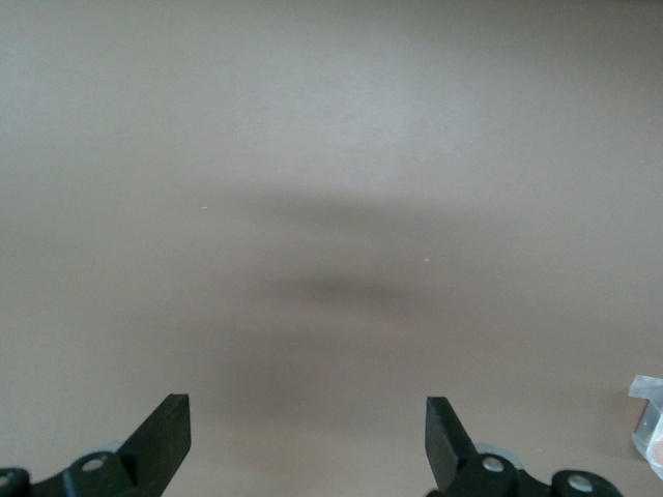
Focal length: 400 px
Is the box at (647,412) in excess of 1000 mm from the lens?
no
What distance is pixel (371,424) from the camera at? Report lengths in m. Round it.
about 0.54 m
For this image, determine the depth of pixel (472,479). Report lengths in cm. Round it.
about 10 cm
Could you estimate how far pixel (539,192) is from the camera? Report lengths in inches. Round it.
about 18 in
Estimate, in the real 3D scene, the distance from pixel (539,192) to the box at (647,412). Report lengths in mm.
about 320 mm
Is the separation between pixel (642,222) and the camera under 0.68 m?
yes
